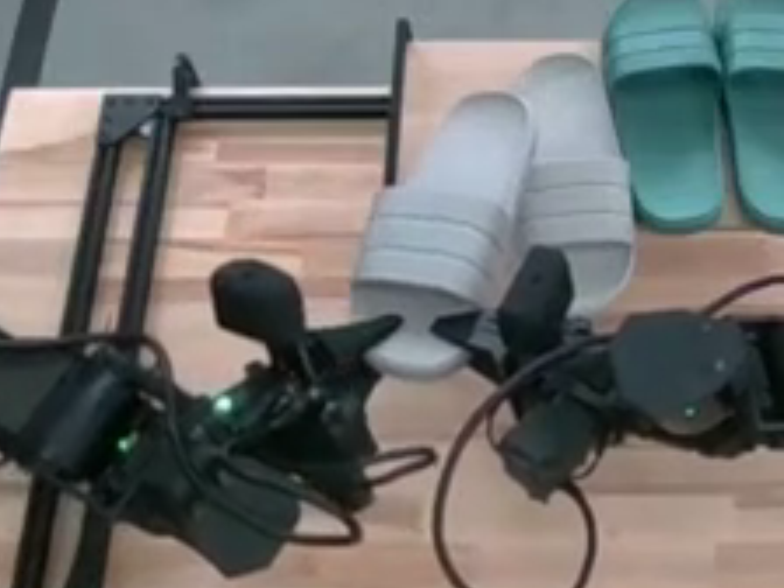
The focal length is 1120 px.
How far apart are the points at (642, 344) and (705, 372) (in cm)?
3.8
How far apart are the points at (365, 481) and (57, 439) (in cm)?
20.3
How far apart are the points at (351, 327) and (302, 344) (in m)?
0.051
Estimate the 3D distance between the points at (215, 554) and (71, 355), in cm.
14.6
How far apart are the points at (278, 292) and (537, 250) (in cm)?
15.7
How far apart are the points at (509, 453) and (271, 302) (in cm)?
16.9
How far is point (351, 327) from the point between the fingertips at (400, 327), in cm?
3.6
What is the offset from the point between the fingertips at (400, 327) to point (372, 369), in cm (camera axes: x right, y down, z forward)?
-1.6, 2.7, -2.3
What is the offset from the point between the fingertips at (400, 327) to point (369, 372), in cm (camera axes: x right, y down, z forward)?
-1.8, 2.9, -2.5
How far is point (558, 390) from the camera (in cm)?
68.8
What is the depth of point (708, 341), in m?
0.612
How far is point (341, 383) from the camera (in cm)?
74.5
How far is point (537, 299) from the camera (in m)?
0.651
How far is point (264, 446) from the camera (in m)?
0.684
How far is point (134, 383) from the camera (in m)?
0.639
